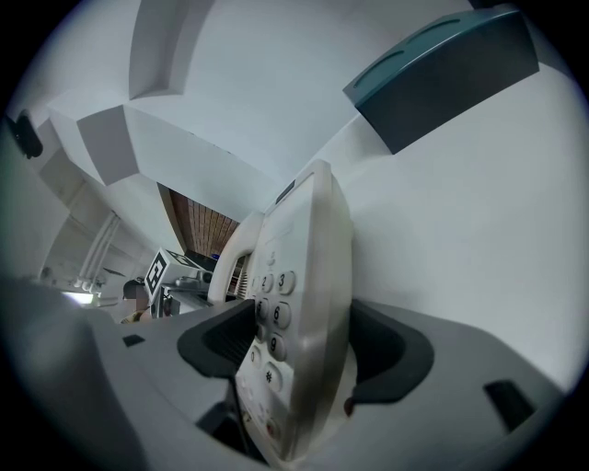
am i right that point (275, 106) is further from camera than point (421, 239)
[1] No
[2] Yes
2
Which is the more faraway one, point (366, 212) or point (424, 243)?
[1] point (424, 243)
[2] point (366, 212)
2
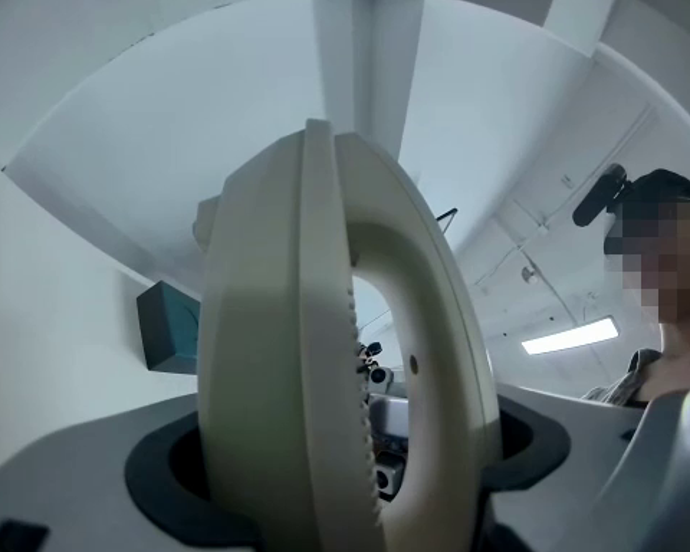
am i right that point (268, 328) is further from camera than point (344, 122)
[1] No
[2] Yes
1
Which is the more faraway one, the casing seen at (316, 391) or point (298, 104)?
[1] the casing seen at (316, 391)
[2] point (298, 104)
2
